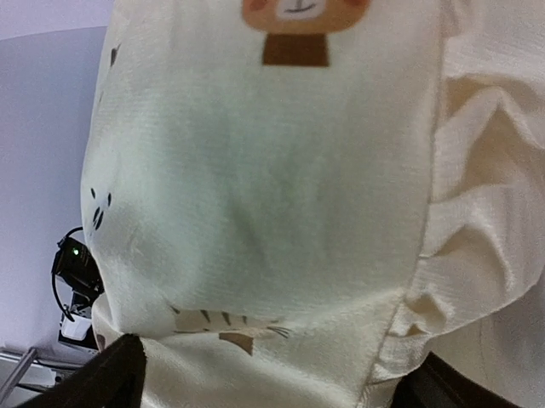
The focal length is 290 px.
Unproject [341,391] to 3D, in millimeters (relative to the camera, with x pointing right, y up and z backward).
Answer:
(22, -54, -70)

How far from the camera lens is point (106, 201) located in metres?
0.12

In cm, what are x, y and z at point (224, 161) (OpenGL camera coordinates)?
(-1.2, 1.2, -8.0)

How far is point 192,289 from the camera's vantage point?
8.7cm

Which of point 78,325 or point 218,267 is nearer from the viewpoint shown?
point 218,267

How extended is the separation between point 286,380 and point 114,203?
0.316ft

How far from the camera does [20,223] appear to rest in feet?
2.13

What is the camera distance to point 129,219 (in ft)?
0.34

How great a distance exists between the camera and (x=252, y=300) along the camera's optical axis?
0.08 metres

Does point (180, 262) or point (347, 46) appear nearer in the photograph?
point (347, 46)

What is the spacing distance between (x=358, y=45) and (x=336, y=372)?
0.284ft

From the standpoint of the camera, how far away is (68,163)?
68.1cm

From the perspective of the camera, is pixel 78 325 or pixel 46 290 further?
pixel 46 290

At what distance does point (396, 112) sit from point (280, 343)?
0.07 meters

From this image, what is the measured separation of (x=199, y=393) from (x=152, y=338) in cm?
2.9

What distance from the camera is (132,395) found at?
3.01 inches

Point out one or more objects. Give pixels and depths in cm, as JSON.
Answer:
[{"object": "cushion", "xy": [272, 195], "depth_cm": 7.5}]

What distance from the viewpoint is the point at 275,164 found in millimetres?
74
